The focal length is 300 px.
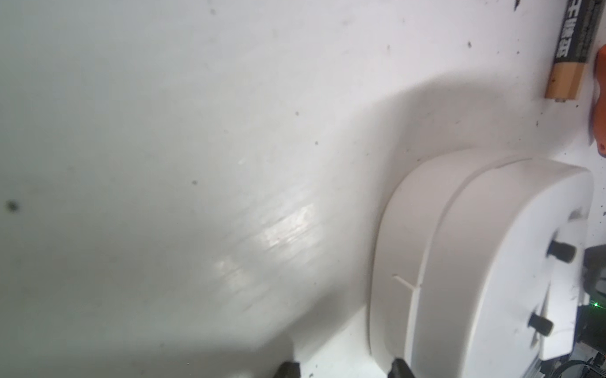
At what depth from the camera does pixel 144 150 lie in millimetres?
58

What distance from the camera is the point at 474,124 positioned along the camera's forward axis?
108mm

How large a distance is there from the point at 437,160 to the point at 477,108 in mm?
31

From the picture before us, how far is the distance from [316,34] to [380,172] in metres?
0.040

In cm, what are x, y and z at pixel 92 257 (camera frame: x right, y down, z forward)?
(-3.7, 1.2, 5.9)

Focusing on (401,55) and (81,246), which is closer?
(81,246)

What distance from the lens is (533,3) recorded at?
0.112 meters

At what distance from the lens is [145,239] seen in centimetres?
6.2

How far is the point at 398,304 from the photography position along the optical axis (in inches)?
3.44

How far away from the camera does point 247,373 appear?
0.085m

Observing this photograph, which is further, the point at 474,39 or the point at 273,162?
the point at 474,39

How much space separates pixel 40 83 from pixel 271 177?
3.9 centimetres

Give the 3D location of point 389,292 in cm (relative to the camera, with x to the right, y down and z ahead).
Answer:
(2.8, 3.1, 9.1)

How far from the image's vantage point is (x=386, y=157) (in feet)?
0.290

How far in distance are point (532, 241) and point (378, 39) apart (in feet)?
0.234

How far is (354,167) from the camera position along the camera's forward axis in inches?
3.27

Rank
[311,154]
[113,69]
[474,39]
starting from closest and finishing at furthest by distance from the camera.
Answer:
1. [113,69]
2. [311,154]
3. [474,39]

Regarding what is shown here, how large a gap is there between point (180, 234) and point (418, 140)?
7.3cm

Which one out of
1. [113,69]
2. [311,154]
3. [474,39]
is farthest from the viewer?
[474,39]

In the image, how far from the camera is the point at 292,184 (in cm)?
7.4

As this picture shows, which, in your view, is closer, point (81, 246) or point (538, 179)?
point (81, 246)

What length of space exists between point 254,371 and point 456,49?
0.112m

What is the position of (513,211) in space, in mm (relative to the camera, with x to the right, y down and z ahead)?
(56, 6, 72)
